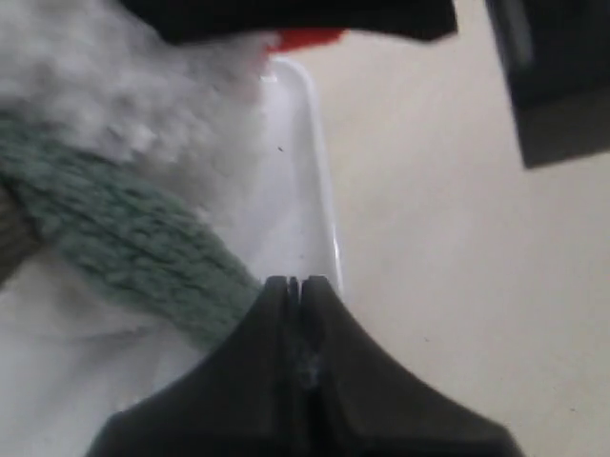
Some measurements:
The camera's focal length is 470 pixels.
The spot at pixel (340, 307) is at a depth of 3.9 in.
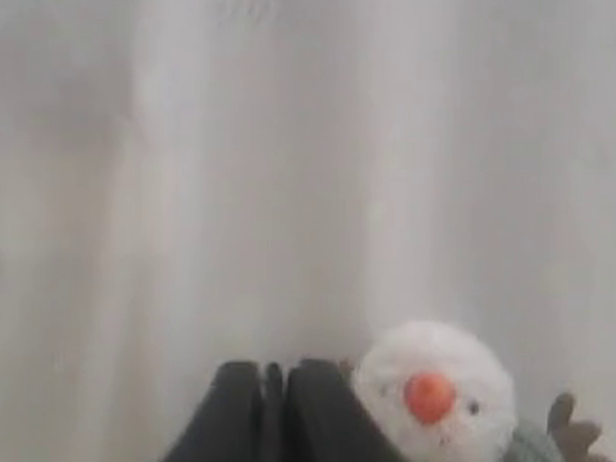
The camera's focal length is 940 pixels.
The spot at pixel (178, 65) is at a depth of 25.0 in.
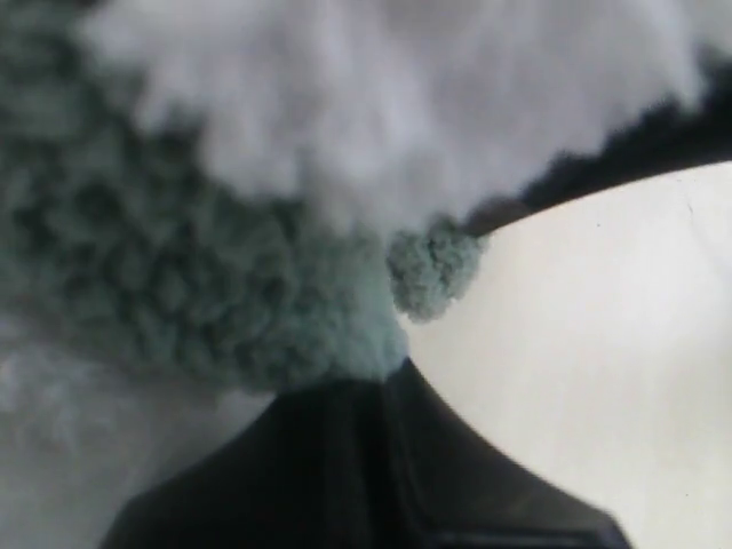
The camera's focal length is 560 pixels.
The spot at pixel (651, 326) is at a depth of 11.4 in.
